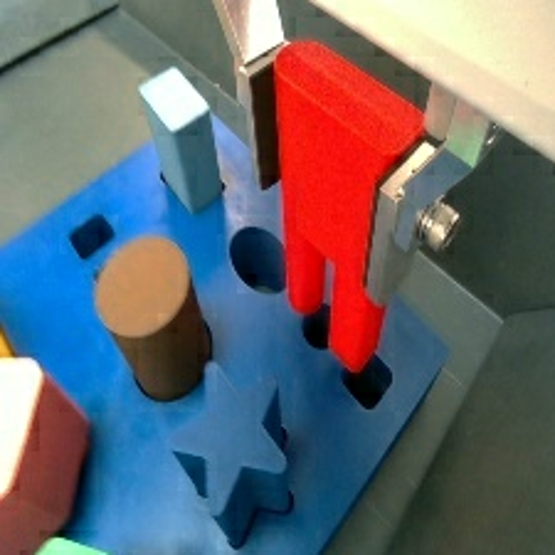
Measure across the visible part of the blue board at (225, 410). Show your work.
True span ≈ 22.9 cm
Endpoints: (36, 224), (339, 522)
Span in pixels = √((339 - 36)² + (522 - 224)²) = 425 px
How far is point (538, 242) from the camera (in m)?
0.246
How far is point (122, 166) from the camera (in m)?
0.268
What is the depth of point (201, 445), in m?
0.138
